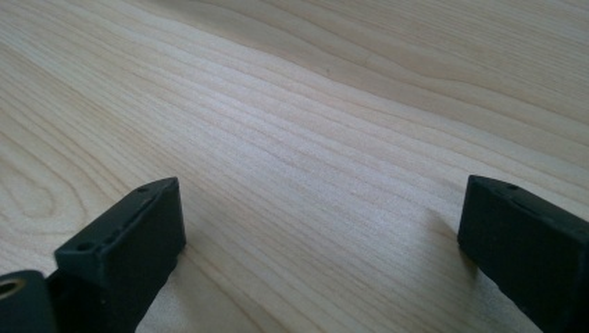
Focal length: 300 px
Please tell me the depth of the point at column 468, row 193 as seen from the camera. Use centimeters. 8 cm
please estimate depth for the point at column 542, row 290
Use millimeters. 62 mm
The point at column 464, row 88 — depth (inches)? 5 in
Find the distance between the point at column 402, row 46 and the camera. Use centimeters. 14 cm
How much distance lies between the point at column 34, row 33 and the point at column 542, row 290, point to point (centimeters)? 22 cm
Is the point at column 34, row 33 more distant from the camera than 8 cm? yes
